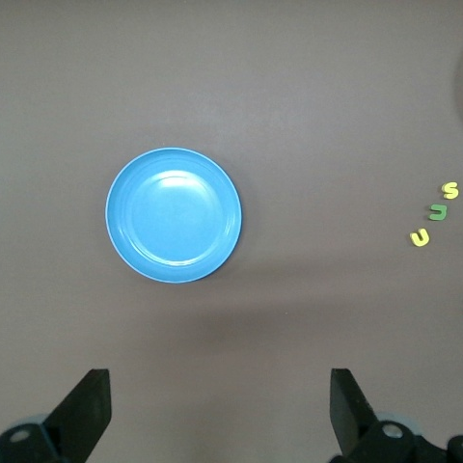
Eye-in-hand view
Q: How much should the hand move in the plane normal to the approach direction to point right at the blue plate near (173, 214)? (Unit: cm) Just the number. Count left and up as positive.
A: (9.8, 5.9)
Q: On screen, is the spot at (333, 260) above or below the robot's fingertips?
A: above
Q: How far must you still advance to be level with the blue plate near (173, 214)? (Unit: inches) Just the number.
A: 15.9
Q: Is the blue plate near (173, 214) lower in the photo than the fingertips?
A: no
